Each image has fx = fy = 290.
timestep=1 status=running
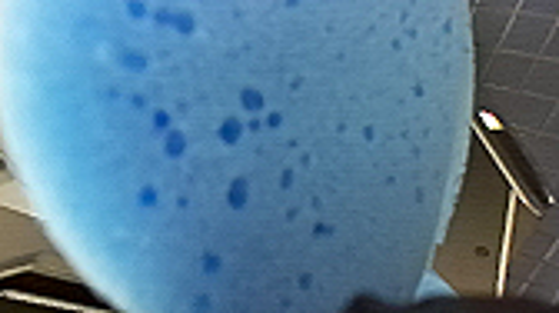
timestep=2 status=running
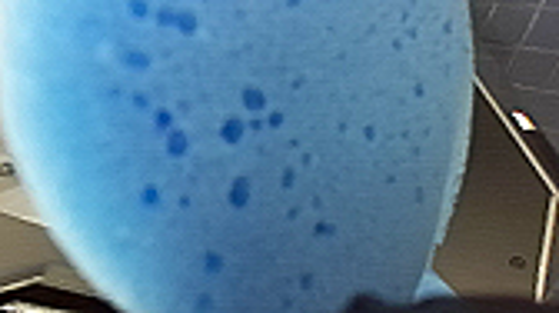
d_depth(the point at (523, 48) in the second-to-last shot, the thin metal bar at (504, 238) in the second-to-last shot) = 179mm
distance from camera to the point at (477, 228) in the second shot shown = 235mm
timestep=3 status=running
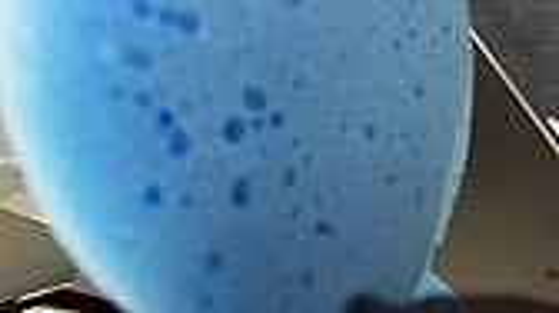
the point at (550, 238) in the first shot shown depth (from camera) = 494mm
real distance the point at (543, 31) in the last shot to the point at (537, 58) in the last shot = 34mm
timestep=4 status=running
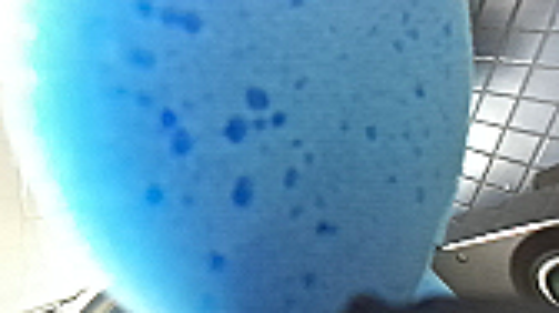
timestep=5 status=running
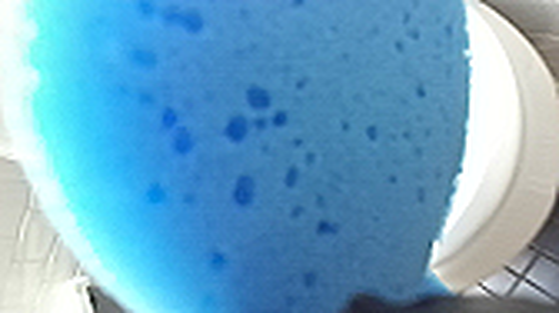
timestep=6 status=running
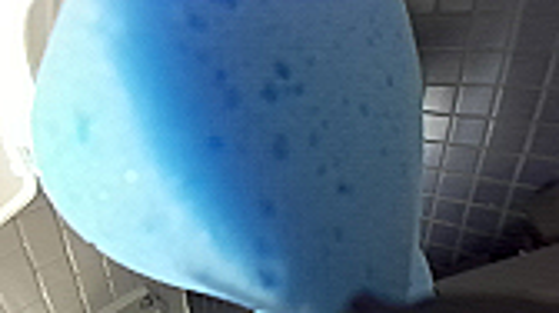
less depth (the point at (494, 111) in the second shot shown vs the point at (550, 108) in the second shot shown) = the point at (494, 111) in the second shot shown
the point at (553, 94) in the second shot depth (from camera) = 413mm
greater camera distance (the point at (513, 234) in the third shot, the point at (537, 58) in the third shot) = the point at (537, 58) in the third shot
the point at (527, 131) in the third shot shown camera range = 200mm
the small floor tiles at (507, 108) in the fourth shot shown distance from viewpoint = 481mm
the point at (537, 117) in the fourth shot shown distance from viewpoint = 456mm
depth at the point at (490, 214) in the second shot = 228mm
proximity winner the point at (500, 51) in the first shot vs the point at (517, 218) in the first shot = the point at (517, 218) in the first shot
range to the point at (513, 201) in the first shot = 229mm
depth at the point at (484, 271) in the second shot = 245mm
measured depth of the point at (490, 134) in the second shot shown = 212mm
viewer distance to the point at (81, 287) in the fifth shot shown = 816mm
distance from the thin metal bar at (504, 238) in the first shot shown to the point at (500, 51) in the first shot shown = 330mm
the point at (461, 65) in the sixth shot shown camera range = 457mm
